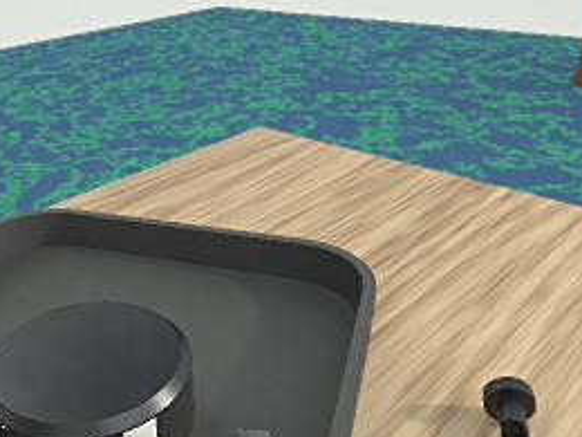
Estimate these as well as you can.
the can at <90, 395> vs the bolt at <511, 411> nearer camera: The can
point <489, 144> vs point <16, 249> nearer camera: Point <16, 249>
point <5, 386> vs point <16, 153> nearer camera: Point <5, 386>
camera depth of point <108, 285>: 34 cm
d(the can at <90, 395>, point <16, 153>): 247 cm
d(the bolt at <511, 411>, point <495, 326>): 8 cm
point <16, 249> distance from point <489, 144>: 241 cm
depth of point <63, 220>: 37 cm
